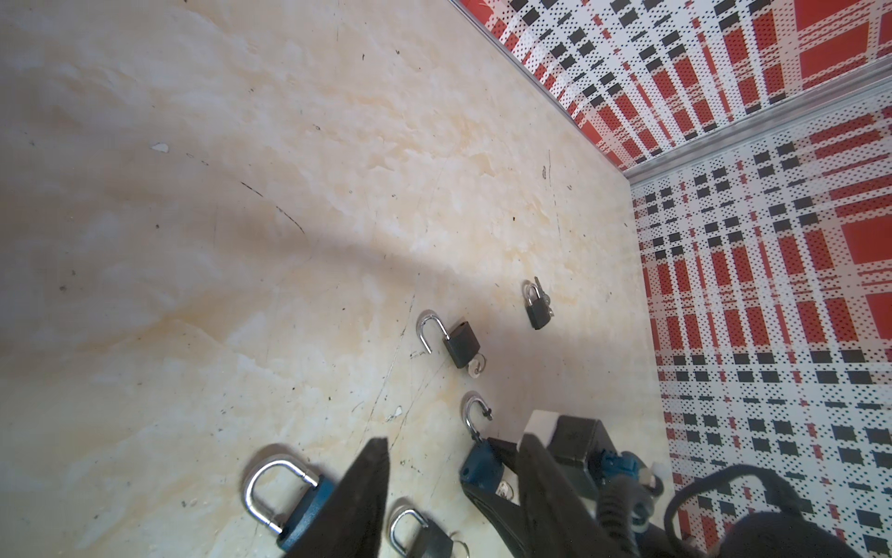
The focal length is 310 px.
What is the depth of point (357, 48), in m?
0.293
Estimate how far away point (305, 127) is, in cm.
24.4
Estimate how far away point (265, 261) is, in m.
0.208
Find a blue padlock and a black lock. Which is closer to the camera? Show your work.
Blue padlock: at (289, 529), depth ≈ 18.0 cm
Black lock: at (540, 312), depth ≈ 39.0 cm
Depths: 18.0 < 39.0
Closer: blue padlock
